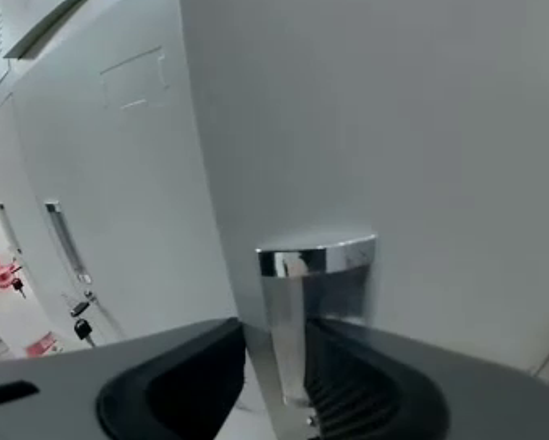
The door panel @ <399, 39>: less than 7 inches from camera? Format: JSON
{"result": true}

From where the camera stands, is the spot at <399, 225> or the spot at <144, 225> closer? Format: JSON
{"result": "spot at <399, 225>"}

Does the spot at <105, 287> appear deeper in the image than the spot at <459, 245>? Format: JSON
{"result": true}

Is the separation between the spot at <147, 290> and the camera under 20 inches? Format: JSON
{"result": true}

